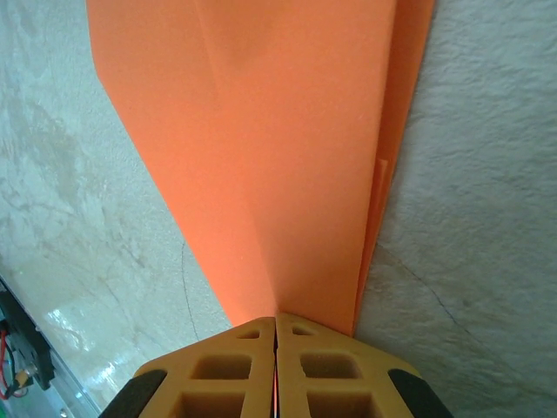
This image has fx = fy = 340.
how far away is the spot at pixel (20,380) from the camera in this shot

334mm.

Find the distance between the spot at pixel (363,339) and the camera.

78mm.

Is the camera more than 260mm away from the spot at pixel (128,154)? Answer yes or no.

No.

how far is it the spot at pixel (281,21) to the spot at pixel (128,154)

74mm.

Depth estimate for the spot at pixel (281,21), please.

63mm.

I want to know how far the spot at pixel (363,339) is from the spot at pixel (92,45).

116mm.

